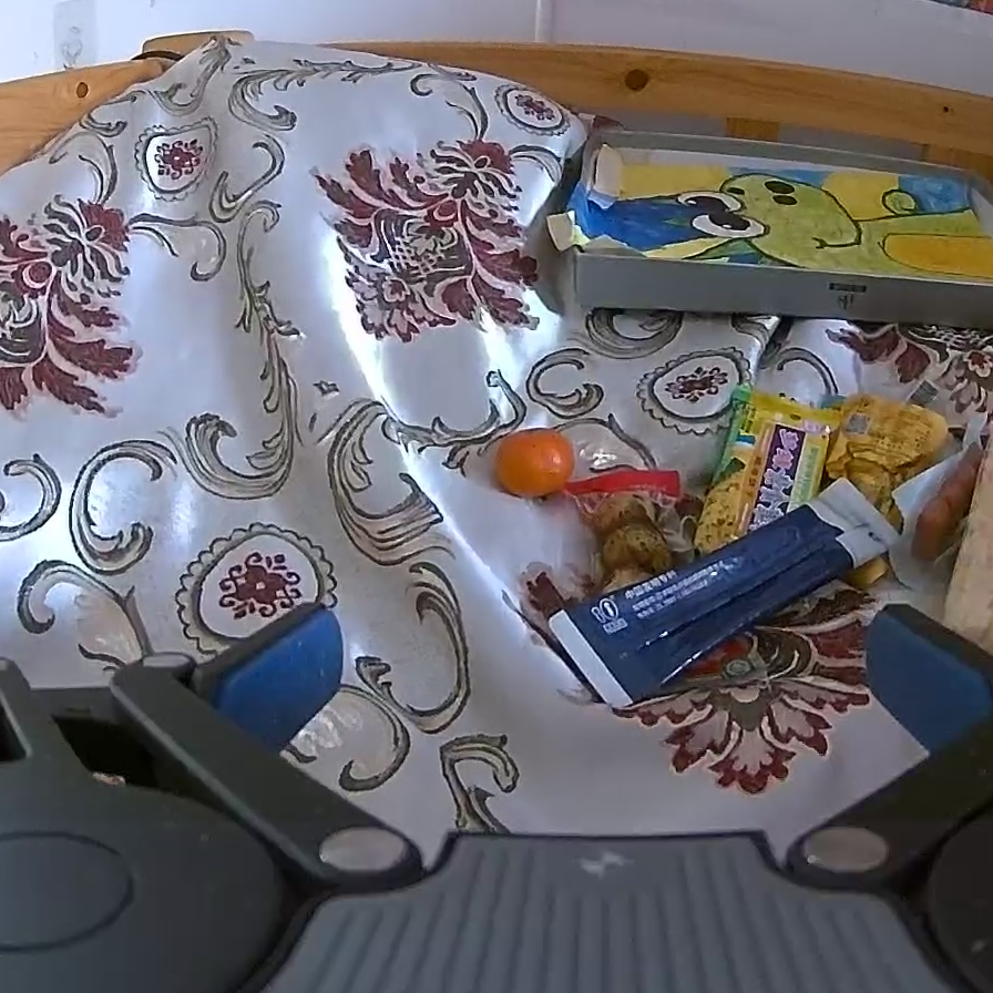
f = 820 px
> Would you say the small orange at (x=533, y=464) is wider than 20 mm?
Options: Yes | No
Yes
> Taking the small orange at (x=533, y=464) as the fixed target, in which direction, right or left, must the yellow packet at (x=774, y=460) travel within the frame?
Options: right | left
left
